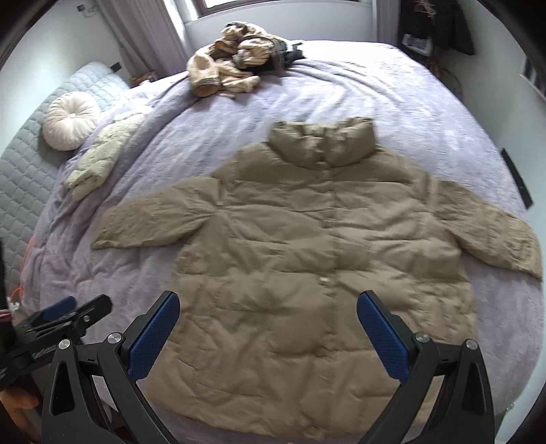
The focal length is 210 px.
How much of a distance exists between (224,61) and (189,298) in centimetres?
95.6

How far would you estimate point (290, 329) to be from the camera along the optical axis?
0.27 m

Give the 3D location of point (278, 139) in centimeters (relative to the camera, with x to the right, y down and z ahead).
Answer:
(2.3, -19.6, 41.9)

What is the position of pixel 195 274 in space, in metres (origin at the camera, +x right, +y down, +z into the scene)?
(-0.130, 0.076, 0.359)

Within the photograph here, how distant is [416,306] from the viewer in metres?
0.24

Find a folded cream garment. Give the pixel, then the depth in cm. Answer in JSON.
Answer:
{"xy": [102, 157], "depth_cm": 51.5}

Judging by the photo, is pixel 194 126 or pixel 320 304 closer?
pixel 320 304

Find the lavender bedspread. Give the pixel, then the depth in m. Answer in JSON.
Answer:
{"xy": [391, 102], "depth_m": 0.518}

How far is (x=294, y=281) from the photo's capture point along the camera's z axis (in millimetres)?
309

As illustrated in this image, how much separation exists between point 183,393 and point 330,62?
46.66 inches

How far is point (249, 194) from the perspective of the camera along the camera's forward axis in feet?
1.36

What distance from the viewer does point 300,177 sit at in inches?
16.40

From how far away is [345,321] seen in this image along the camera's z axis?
0.26m

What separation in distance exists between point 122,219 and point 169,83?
1145 millimetres

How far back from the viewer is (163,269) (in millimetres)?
399

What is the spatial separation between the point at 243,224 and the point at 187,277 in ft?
0.47

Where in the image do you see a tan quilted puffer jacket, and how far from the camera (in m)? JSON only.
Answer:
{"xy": [317, 246], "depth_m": 0.336}

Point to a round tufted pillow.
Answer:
(70, 119)

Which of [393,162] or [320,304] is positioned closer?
[320,304]

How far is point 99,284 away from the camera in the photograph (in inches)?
16.51

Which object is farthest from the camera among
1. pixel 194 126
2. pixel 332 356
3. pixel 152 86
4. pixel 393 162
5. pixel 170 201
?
pixel 152 86
